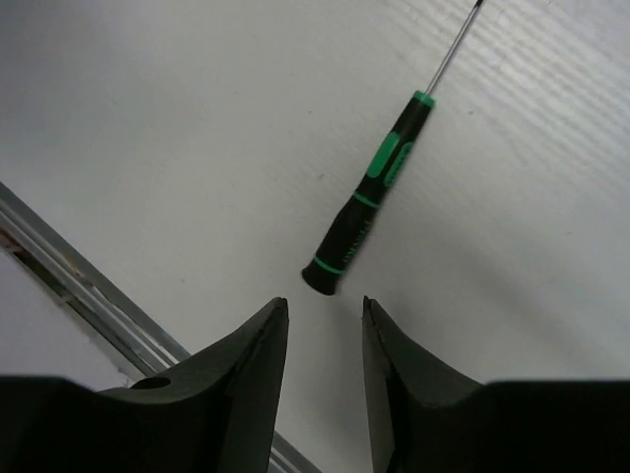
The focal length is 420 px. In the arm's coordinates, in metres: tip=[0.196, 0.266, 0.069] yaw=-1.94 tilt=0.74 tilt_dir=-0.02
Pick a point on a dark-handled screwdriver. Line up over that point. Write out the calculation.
Dark-handled screwdriver: pixel (349, 229)
Spot straight below the gripper: (363, 274)
Offset right in the image ≈ -0.004 m
Offset up in the image ≈ 0.024 m
Image right, in the arm's axes = (cos(yaw), sin(yaw)) = (cos(-1.94), sin(-1.94)) = (-0.361, -0.933)
Image up, in the arm's axes = (-sin(yaw), cos(yaw)) = (0.933, -0.361)
Move = offset right · image right + offset up · image up = -0.004 · (-0.361, -0.933) + 0.024 · (0.933, -0.361) = (0.024, -0.005) m
New position = tip + move = (0.196, 0.266) + (0.024, -0.005) = (0.220, 0.261) m
Length of the move = √(0.024² + (-0.005)²) = 0.025 m
Lined up before moving (within 0.02 m)? 0.025 ≥ 0.02, so no
